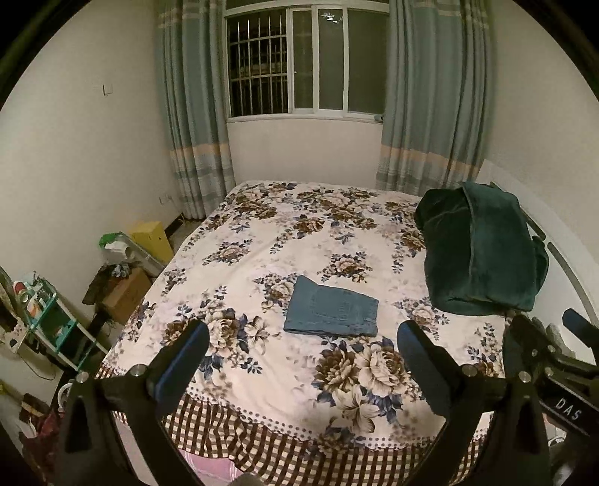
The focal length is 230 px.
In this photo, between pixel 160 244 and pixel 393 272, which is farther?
pixel 160 244

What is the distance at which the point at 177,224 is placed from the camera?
218.0cm

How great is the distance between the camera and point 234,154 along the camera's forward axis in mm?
1904

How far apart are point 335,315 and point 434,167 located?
4.988 ft

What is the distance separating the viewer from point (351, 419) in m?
0.513

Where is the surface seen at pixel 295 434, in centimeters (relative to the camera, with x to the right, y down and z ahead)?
(-2.0, 49.4, 47.8)

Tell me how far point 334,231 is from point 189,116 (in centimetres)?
161.1

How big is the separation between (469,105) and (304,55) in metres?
1.366

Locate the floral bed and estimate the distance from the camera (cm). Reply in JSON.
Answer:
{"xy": [284, 378], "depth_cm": 61.8}

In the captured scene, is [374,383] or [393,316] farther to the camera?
[393,316]

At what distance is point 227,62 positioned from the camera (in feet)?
4.645

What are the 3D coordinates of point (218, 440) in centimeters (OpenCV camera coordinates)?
(-23.3, 52.0, 43.9)

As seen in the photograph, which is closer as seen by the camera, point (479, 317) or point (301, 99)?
point (479, 317)

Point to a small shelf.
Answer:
(49, 318)

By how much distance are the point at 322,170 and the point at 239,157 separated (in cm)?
76.5

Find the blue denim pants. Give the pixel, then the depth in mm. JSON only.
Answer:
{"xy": [331, 312], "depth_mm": 791}

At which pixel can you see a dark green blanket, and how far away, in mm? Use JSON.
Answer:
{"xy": [483, 250], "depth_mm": 733}

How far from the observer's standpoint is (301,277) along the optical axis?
3.080 ft

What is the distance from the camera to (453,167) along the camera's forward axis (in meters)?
1.449

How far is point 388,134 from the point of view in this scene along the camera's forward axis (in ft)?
4.806

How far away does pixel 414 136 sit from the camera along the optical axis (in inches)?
56.40
